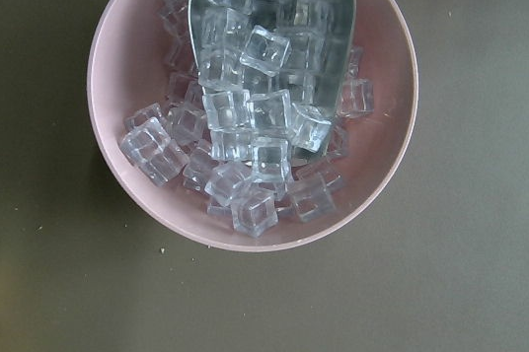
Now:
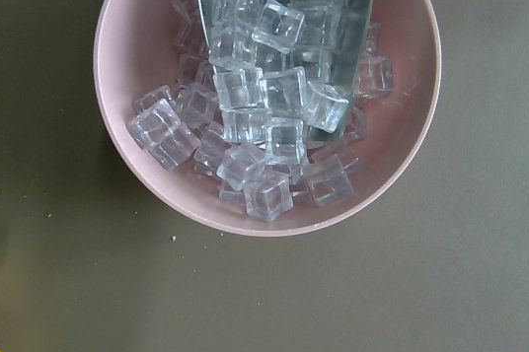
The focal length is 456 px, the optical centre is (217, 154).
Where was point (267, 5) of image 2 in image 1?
[255, 31]
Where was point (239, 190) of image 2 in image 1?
[226, 206]
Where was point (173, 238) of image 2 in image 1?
[162, 250]
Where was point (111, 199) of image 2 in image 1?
[101, 212]
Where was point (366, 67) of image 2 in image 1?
[348, 88]
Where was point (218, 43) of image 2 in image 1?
[207, 65]
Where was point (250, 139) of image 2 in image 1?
[237, 157]
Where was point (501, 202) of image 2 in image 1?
[477, 217]
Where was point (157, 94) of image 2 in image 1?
[148, 112]
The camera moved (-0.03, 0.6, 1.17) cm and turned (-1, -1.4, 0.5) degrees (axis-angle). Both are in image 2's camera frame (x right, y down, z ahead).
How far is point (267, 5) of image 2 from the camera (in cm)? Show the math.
In image 1: (255, 31)
Lens distortion: small
Corrected for the turn = (255, 31) rotated by (1, 1.4, -0.5) degrees = (265, 22)
Parallax in y = 22 − 5 = 17 px
Pixels from centre = 22 − 154 = -132 px
Depth = (focal length × move down − pixels from centre × move ahead) ÷ parallax = (456 × 0.6 − (-132) × 1.17) ÷ 17 = (273.6 − (-154.44)) ÷ 17 = 428.04 ÷ 17 = 25.2 cm
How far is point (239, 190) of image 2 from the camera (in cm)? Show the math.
In image 1: (226, 206)
Lens distortion: small
Corrected for the turn = (226, 206) rotated by (1, 1.4, -0.5) degrees = (238, 198)
Parallax in y = 198 − 190 = 8 px, too small to triangulate
Depth ≈ 29.1 cm
